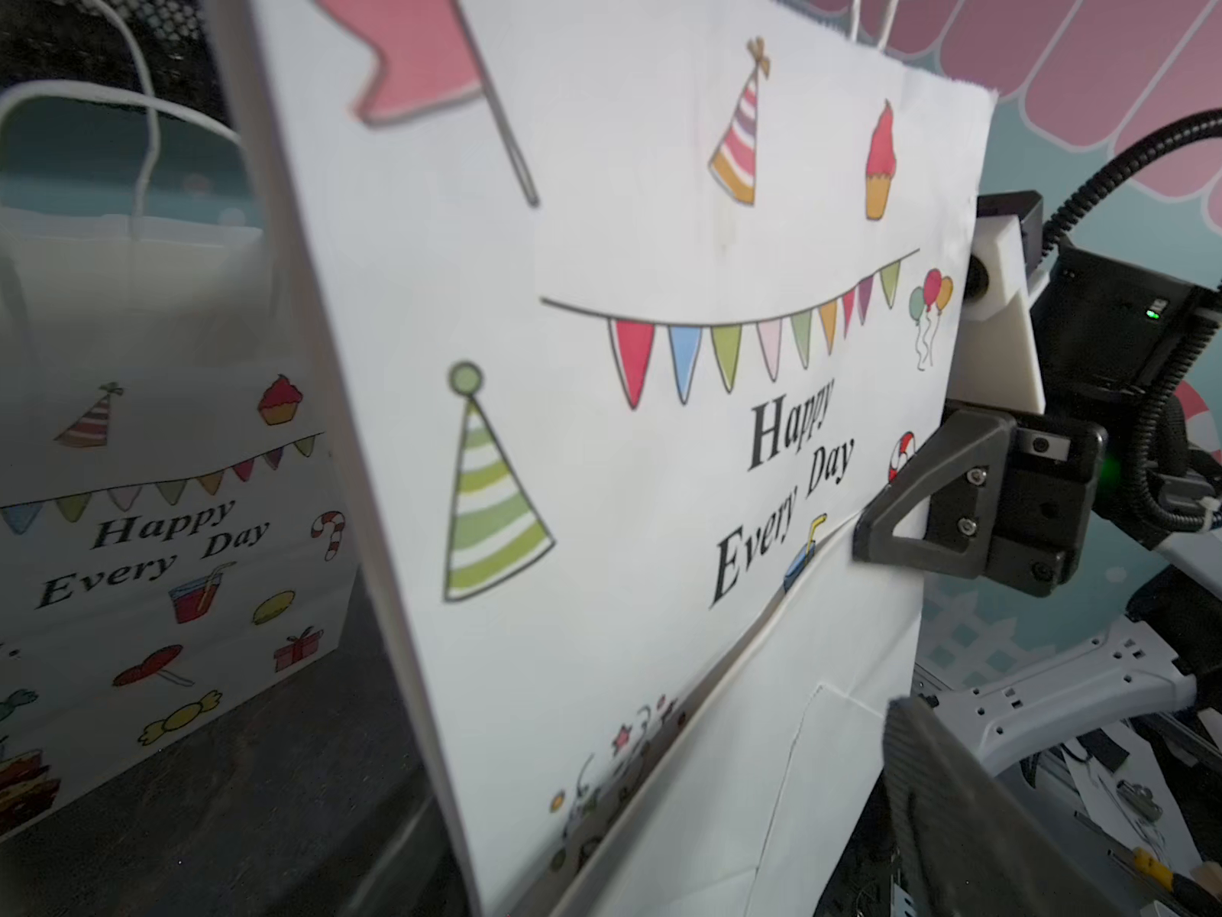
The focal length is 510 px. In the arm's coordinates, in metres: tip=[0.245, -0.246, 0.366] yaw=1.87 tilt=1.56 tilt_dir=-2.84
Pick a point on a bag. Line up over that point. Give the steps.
Bag: at (149, 552)
Spot straight below the gripper: (653, 789)
Error right in the image ≈ -0.211 m
Error up in the image ≈ 0.135 m
Image right, in the arm's axes = (cos(yaw), sin(yaw)) = (cos(1.87), sin(1.87)) = (-0.295, 0.956)
Image up, in the arm's axes = (-sin(yaw), cos(yaw)) = (-0.956, -0.295)
Move = error right × image right + error up × image up = -0.211 × (-0.295, 0.956) + 0.135 × (-0.956, -0.295) = (-0.067, -0.242) m
Target = tip + move = (0.245, -0.246) + (-0.067, -0.242) = (0.178, -0.488) m
Distance to move = √((-0.067)² + (-0.242)²) = 0.251 m
Lined up already (within 0.02 m)? 0.251 ≥ 0.02, so no
